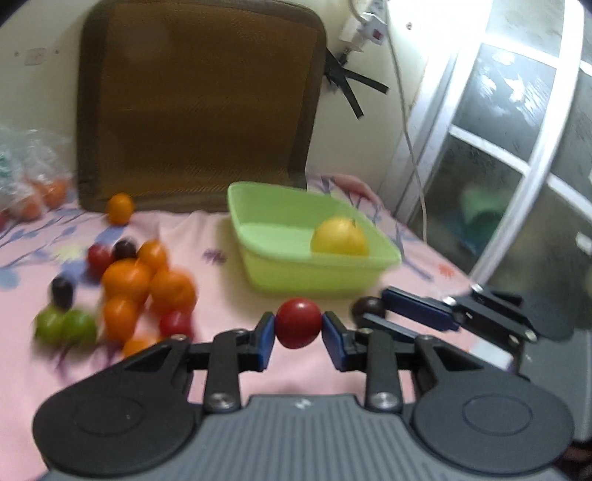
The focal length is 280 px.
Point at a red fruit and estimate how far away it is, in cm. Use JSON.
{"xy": [299, 318], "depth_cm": 13.4}
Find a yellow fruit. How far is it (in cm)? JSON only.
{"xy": [337, 234], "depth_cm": 27.5}
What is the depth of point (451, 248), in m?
0.580
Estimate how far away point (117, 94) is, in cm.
25.5
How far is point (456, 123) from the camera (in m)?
0.513
